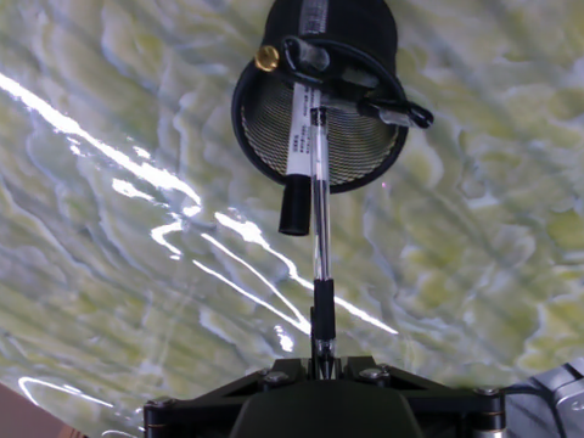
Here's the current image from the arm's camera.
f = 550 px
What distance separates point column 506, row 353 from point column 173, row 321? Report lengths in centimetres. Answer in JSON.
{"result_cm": 33.8}
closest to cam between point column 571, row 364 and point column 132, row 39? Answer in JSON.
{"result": "point column 132, row 39"}
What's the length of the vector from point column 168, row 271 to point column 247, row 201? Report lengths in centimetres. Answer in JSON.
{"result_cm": 12.1}
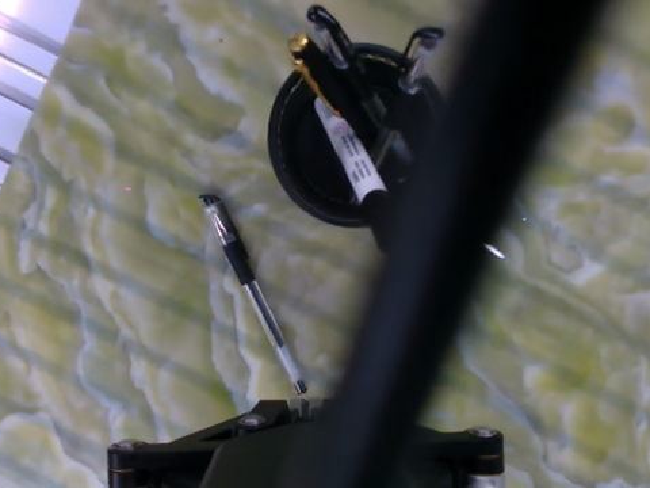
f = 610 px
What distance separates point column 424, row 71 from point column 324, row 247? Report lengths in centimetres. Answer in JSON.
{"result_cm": 15.4}
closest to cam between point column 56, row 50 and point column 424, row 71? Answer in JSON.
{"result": "point column 424, row 71"}
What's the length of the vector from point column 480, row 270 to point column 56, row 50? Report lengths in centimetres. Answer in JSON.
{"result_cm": 31.3}
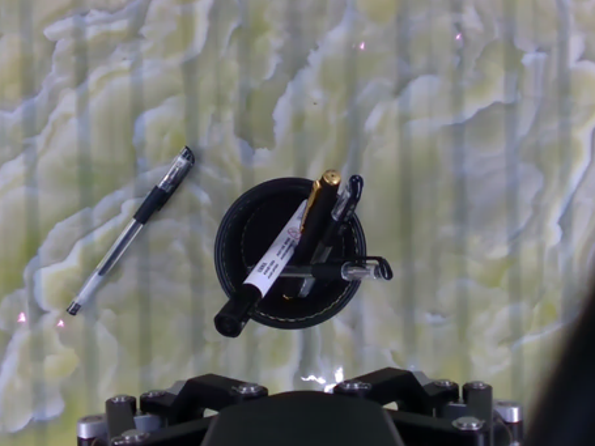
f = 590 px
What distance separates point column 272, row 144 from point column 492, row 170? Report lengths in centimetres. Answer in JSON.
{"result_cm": 16.6}
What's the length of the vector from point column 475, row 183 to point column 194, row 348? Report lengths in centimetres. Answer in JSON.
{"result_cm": 24.5}
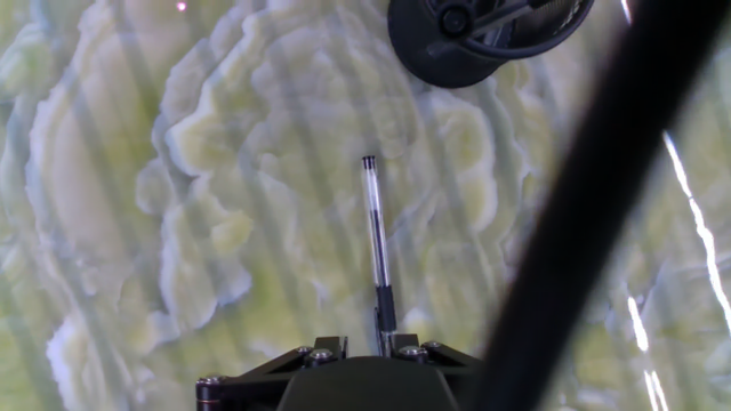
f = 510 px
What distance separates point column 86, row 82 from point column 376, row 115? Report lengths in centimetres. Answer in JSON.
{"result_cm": 17.4}
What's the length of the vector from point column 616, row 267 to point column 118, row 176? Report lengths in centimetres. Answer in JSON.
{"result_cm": 32.9}
